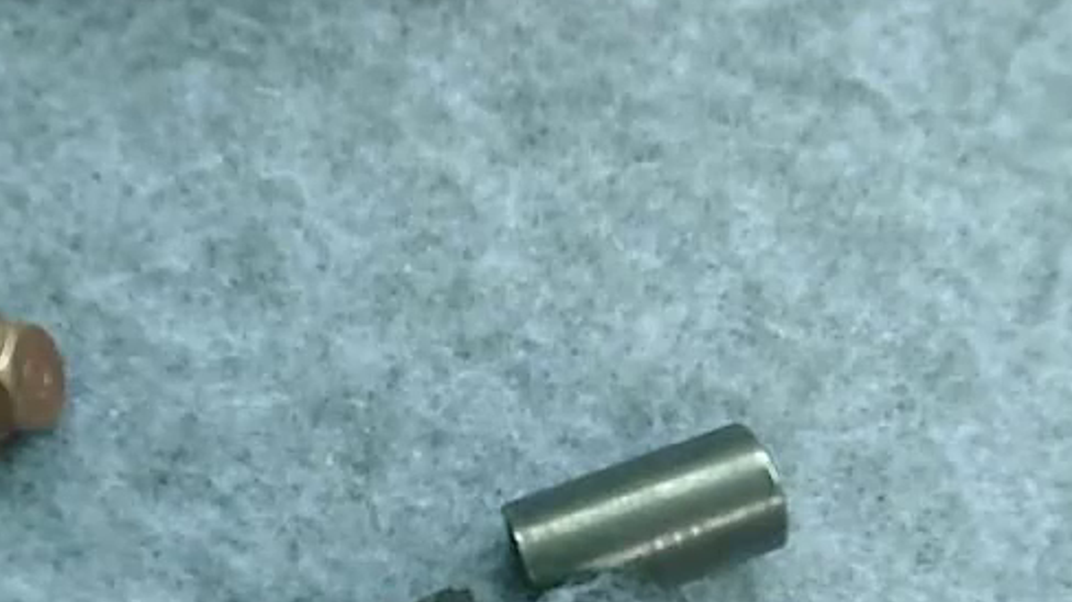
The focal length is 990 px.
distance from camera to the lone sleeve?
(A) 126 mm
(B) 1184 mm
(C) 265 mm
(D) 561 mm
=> A
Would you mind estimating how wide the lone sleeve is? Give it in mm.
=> 17 mm
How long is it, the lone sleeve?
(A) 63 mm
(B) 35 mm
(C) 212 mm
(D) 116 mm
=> B
